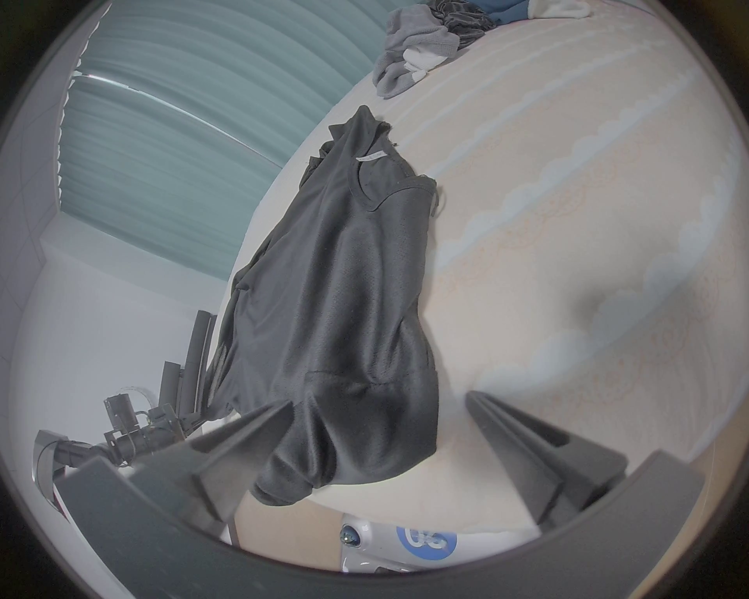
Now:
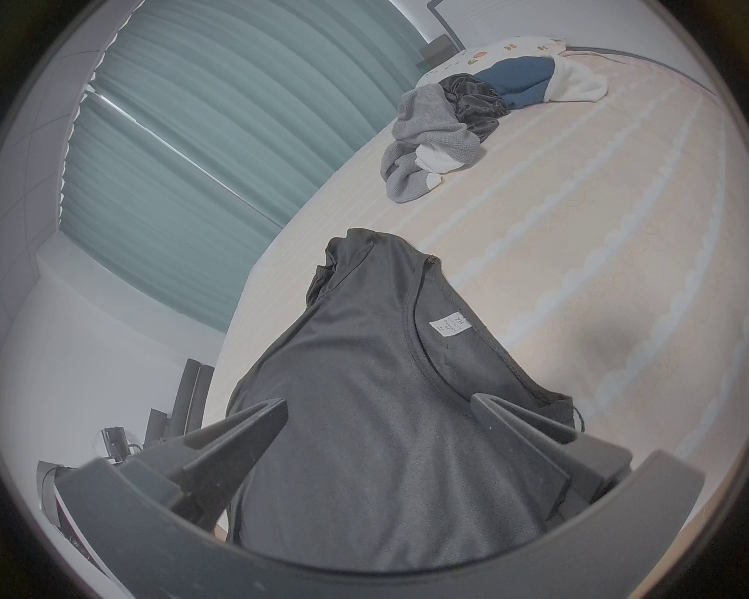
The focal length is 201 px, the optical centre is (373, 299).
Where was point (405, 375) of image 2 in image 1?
[378, 192]
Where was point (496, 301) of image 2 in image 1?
[464, 121]
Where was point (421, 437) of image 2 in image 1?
[390, 231]
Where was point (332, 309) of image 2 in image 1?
[321, 185]
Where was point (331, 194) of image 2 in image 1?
[329, 120]
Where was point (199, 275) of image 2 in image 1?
[202, 225]
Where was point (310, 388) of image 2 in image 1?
[295, 253]
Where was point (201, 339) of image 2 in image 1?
[209, 290]
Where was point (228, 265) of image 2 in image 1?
[230, 212]
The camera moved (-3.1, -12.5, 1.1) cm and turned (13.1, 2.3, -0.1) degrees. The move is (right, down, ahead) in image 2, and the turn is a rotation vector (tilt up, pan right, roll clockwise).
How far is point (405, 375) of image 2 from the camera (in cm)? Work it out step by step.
Match in image 1: (378, 192)
Lens distortion: too large to triangulate
Estimated depth ≈ 17.6 cm
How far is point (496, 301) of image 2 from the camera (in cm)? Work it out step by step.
Match in image 1: (464, 121)
Lens distortion: too large to triangulate
Estimated depth ≈ 15.7 cm
